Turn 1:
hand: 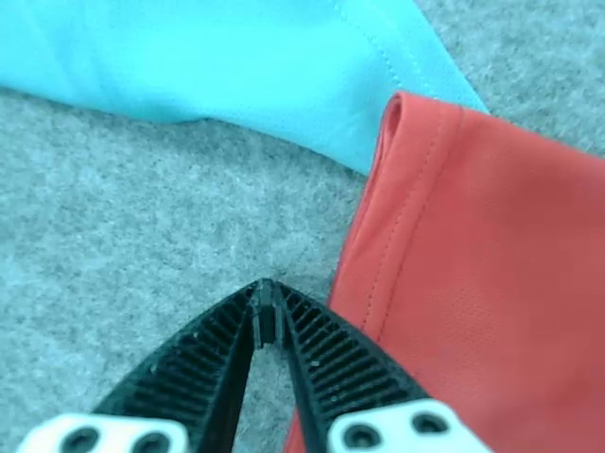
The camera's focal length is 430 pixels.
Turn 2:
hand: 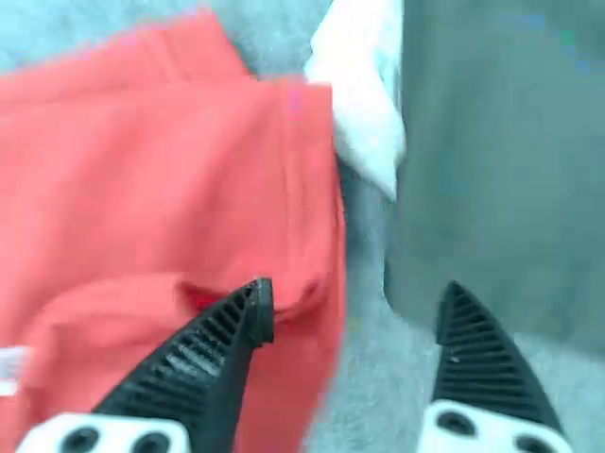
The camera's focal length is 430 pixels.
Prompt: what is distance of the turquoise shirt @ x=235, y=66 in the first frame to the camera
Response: ~110 mm

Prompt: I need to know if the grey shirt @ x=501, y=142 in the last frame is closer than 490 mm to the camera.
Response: yes

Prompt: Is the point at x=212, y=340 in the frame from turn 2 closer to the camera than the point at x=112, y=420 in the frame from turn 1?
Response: no

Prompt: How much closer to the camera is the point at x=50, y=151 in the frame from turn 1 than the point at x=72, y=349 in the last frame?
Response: 42 mm

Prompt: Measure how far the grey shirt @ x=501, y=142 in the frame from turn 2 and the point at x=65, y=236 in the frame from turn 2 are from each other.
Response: ~189 mm

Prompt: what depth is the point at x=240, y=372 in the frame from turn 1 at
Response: ~102 mm

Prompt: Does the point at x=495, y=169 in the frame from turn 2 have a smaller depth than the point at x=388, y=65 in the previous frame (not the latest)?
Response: no

